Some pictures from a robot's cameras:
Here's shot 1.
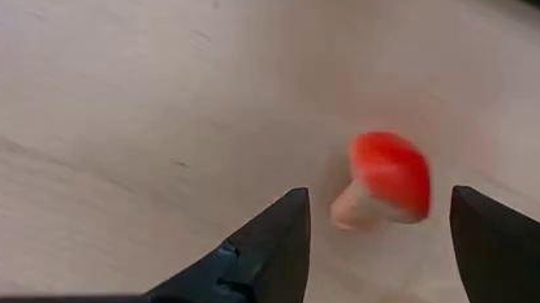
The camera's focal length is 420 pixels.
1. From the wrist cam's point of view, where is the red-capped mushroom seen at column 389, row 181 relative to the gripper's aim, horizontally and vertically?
Move 0.5 centimetres right and 0.1 centimetres up.
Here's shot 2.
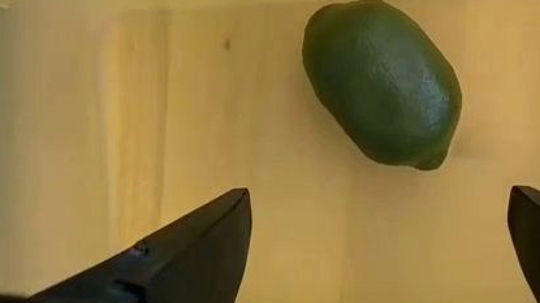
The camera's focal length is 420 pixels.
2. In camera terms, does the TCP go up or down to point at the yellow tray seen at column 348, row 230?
It's down.
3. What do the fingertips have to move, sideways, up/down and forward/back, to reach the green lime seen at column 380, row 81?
Approximately 0.6 centimetres right, 2.1 centimetres up and 5.7 centimetres forward.
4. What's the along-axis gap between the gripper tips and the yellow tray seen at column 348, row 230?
Roughly 8.2 centimetres.
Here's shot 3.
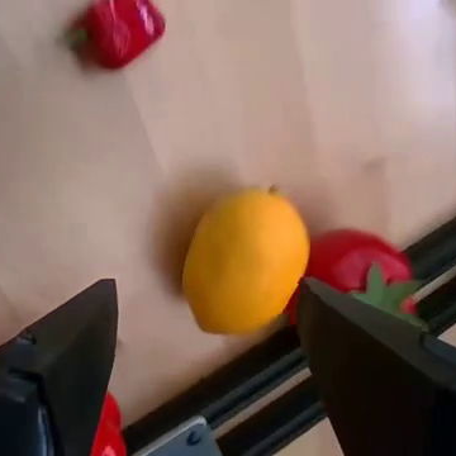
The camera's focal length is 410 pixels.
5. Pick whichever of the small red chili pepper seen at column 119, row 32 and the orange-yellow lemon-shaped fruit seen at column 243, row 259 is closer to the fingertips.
Go with the orange-yellow lemon-shaped fruit.
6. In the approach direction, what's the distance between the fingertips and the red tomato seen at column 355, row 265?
10.1 centimetres ahead.
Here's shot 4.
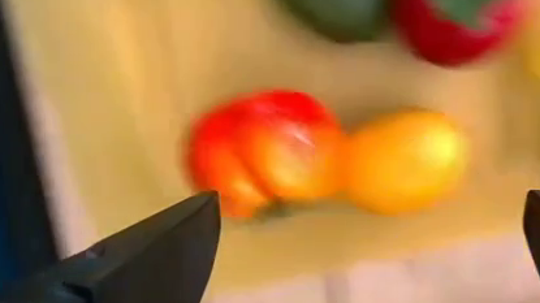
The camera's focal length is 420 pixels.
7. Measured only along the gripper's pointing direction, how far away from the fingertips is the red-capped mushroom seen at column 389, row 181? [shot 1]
Roughly 1.5 centimetres.
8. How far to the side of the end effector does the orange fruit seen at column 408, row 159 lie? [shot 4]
2.7 centimetres right to line up with the orange fruit seen at column 408, row 159.
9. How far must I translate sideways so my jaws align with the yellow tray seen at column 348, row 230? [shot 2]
For the yellow tray seen at column 348, row 230: 0.4 centimetres left.
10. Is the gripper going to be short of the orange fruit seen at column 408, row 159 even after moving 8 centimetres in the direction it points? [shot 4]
yes
